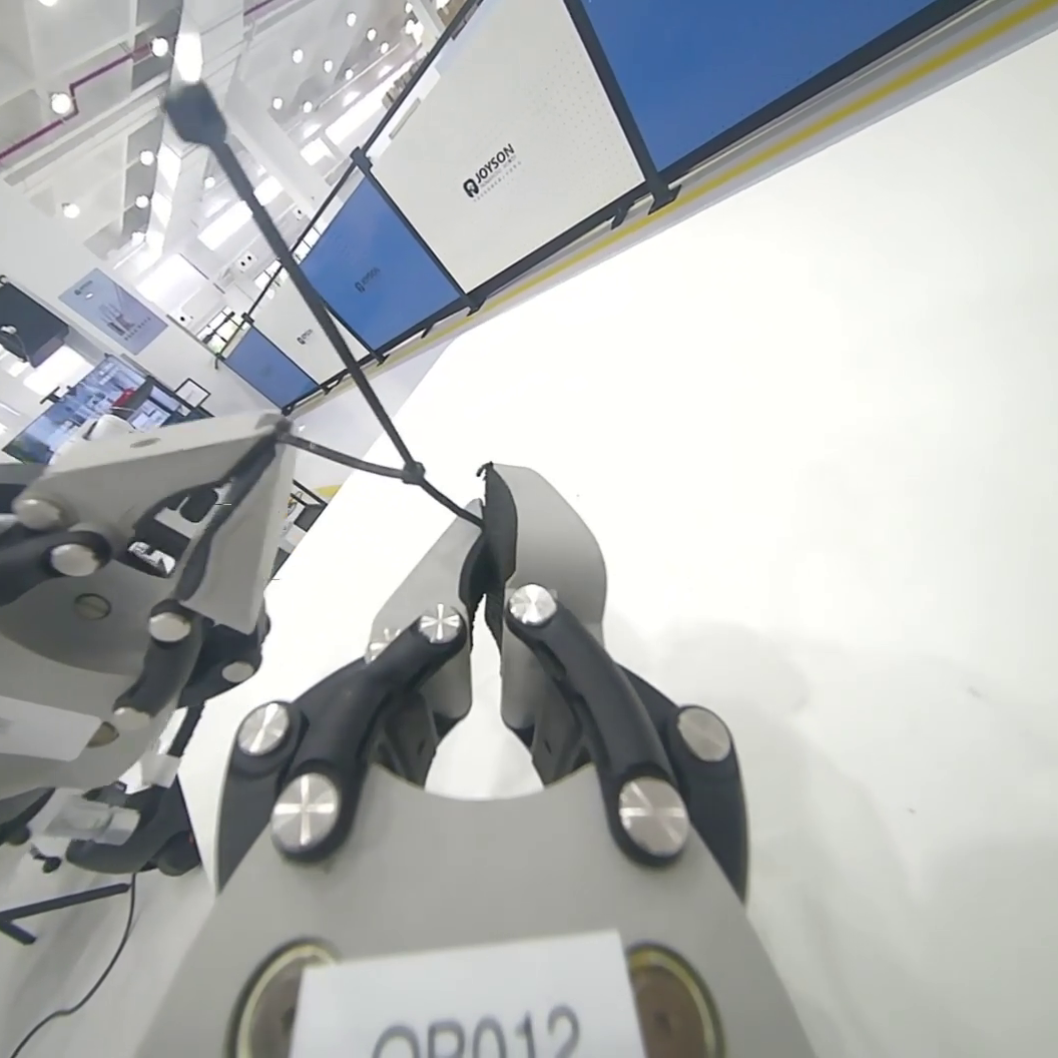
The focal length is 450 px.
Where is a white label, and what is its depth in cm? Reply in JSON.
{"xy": [556, 997], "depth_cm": 4.3}
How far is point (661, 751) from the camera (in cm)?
6.4
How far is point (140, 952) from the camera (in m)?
1.214
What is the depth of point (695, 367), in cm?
26.8
